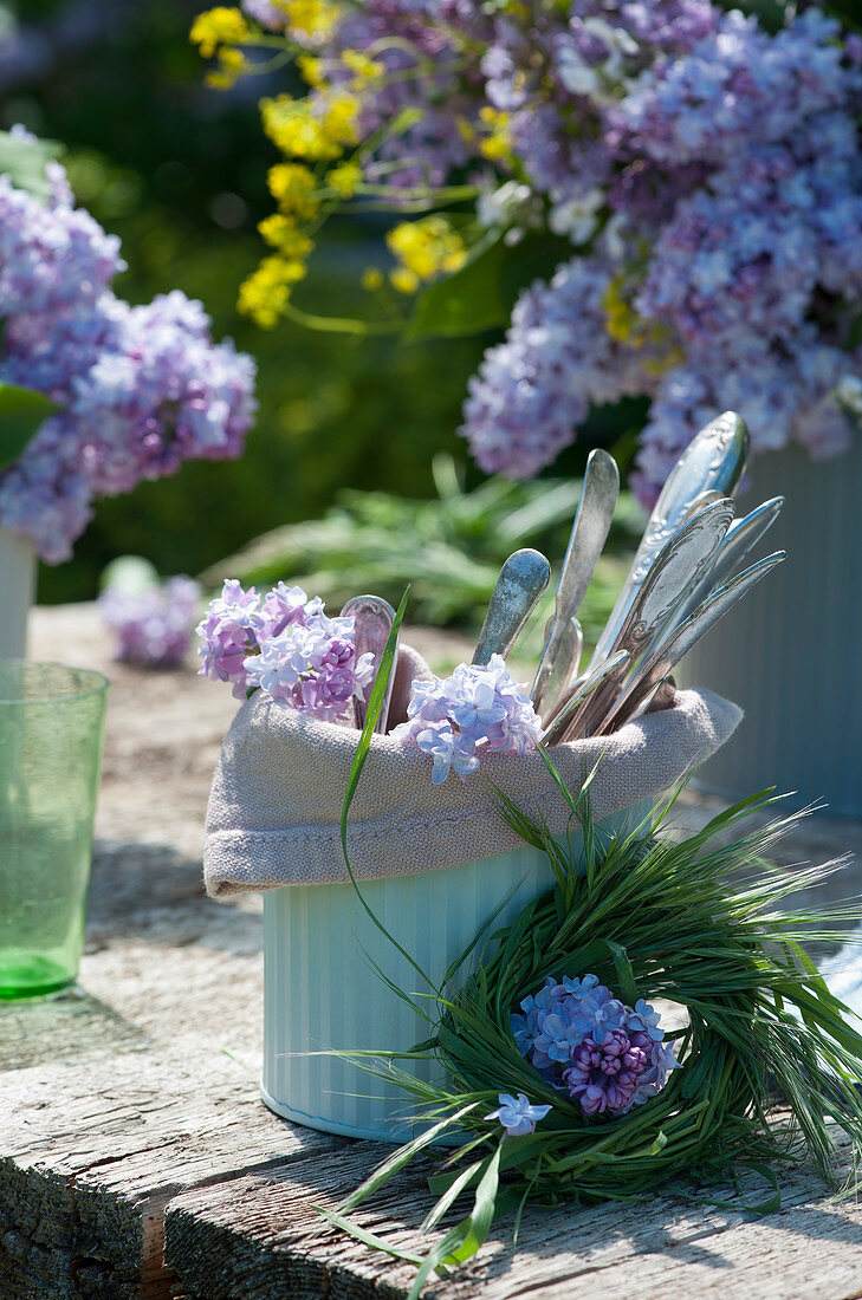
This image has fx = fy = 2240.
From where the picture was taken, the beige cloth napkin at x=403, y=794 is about 72 cm away.
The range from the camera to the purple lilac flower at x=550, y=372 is 112 cm.
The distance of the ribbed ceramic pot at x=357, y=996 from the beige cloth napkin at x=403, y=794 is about 7 cm.
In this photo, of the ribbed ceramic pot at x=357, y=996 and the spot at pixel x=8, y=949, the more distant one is the spot at pixel x=8, y=949.
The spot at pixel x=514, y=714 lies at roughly 70 cm from the camera.
